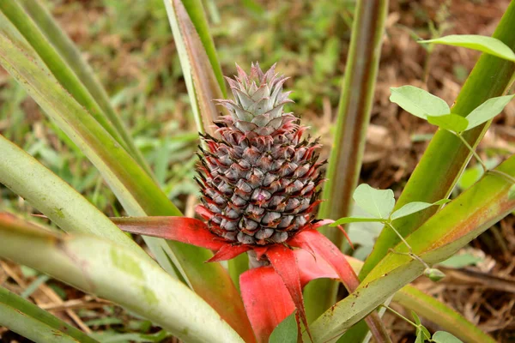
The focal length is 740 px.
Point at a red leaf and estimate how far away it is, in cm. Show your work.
Pixel: (172, 230)
Edges: (111, 219), (227, 243)
Size in the image = sqrt((227 - 111)^2 + (243 - 219)^2) = 118 px
Real size ≈ 10.0 cm
Distance = focal length * real size / size in the image = 740 * 10.0 / 118 = 62.7 cm
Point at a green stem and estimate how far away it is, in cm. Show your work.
Pixel: (472, 151)
Edges: (453, 132), (487, 170)
Size in the image = sqrt((487 - 453)^2 + (170 - 132)^2) = 51 px
Real size ≈ 3.5 cm
Distance = focal length * real size / size in the image = 740 * 3.5 / 51 = 50.8 cm
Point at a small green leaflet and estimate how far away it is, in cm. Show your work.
Pixel: (418, 101)
Edges: (391, 93), (450, 111)
Size in the image = sqrt((450 - 391)^2 + (111 - 93)^2) = 62 px
Real size ≈ 4.7 cm
Distance = focal length * real size / size in the image = 740 * 4.7 / 62 = 56.1 cm
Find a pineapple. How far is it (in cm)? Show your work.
Pixel: (258, 166)
Edges: (257, 63), (258, 245)
Size in the image = sqrt((258 - 257)^2 + (245 - 63)^2) = 182 px
Real size ≈ 15.7 cm
Distance = focal length * real size / size in the image = 740 * 15.7 / 182 = 63.8 cm
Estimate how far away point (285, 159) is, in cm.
63.2
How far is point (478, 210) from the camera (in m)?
0.542
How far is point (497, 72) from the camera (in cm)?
60.8
